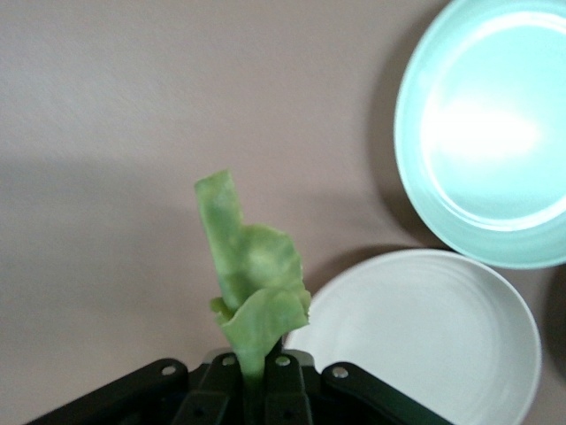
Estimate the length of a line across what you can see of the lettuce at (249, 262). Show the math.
True size ≈ 6.7 cm
Endpoints: (226, 170), (272, 347)
Size in pixels = √((272 - 226)² + (347 - 170)²) = 183 px
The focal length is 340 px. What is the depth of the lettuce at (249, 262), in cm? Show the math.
Distance from the camera = focal length × true size / size in pixels = 340 × 6.7 / 183 = 12.4 cm
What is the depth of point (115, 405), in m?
0.097
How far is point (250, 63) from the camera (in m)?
0.234
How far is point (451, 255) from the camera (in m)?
0.243
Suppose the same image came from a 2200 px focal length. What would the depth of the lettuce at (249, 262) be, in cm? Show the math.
Distance from the camera = focal length × true size / size in pixels = 2200 × 6.7 / 183 = 80.5 cm
